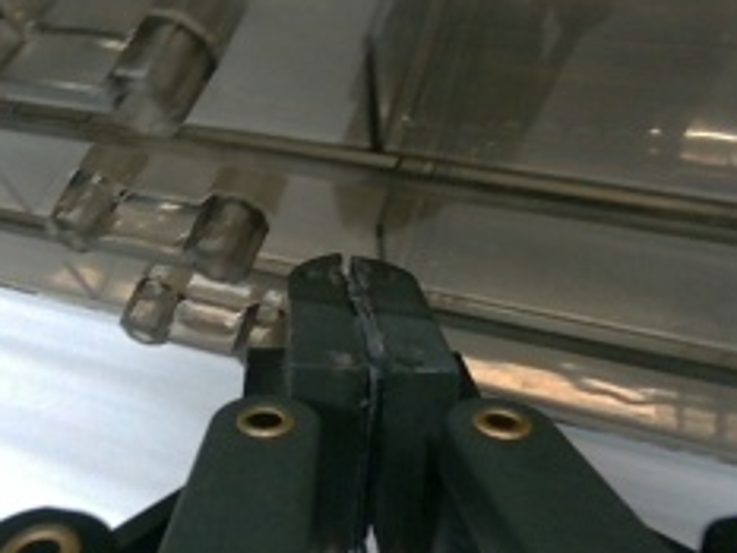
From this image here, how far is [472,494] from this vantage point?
0.065 meters

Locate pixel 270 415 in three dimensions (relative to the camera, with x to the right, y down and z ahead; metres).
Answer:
(-0.010, 0.015, 0.071)

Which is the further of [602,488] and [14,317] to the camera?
[14,317]

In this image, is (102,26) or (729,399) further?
(729,399)

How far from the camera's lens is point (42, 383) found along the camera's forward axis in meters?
0.151

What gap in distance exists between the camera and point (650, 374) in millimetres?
115

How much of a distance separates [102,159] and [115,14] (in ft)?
0.107

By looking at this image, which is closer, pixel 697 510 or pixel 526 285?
pixel 526 285

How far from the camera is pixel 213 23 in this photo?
0.240 ft

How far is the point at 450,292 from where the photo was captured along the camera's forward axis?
92 mm

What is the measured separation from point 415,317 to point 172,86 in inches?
1.54

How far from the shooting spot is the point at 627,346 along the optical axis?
110 millimetres

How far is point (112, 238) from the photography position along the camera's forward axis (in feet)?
0.385

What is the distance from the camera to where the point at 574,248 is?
93 mm

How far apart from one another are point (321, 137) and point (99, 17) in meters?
0.030

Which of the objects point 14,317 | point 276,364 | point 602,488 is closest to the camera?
point 602,488

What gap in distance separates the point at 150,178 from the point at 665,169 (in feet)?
0.232

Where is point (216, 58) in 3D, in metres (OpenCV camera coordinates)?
(-0.018, -0.025, 0.077)

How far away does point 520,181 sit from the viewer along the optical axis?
3.34 inches

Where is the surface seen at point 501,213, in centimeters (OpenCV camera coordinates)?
(1.7, -0.8, 9.1)

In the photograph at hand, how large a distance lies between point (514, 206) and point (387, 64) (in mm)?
26

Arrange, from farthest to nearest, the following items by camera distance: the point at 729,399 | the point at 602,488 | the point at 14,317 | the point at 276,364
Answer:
the point at 14,317 → the point at 729,399 → the point at 276,364 → the point at 602,488

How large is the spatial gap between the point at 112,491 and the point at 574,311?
9.7cm
